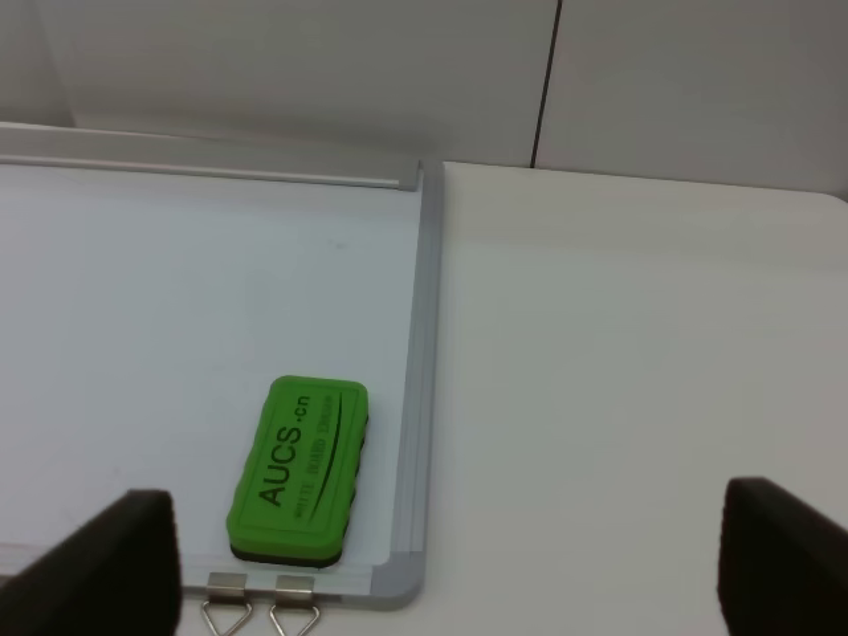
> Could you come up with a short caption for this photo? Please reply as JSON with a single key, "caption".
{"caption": "A green eraser resting on a small whiteboard with a grey frame"}
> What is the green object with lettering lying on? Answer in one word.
Whiteboard
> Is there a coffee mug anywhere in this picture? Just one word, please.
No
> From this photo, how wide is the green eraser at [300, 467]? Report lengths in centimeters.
The green eraser at [300, 467]: about 5.9 centimetres.
